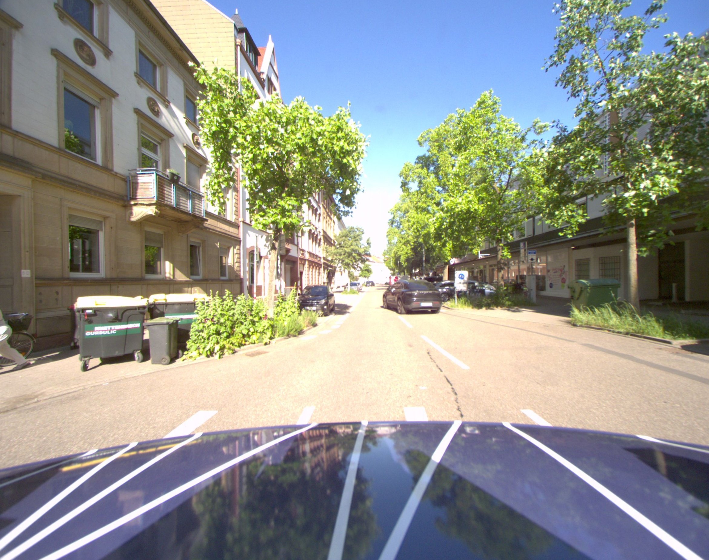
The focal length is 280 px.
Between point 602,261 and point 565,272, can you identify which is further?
point 565,272

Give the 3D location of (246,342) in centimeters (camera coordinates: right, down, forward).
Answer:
(-270, 157, 703)

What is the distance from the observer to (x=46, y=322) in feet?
22.4

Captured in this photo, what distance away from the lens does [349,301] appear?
23299mm

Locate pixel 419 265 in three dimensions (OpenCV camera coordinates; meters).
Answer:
(10.21, -2.33, 42.62)

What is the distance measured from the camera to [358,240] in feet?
104

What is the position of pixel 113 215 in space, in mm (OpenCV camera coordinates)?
(-7206, -1935, 8595)

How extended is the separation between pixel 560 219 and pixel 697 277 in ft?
38.2

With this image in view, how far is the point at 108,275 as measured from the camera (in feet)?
27.6

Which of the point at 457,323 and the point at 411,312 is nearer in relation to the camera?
the point at 457,323

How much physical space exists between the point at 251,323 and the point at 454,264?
36372mm

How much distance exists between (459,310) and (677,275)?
11.9 meters

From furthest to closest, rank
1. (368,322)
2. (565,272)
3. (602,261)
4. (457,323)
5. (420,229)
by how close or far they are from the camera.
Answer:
(420,229) → (565,272) → (602,261) → (368,322) → (457,323)

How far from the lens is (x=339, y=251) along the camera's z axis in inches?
1240

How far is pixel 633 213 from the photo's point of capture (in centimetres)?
743

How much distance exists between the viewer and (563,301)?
58.6ft

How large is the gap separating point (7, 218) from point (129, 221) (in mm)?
2683

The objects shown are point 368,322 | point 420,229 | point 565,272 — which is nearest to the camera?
point 368,322

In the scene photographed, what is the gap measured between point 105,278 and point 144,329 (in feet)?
13.8

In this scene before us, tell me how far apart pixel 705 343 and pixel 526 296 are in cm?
920

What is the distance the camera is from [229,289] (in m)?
15.0

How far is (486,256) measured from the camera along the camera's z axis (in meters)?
33.1

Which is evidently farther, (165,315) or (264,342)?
(264,342)
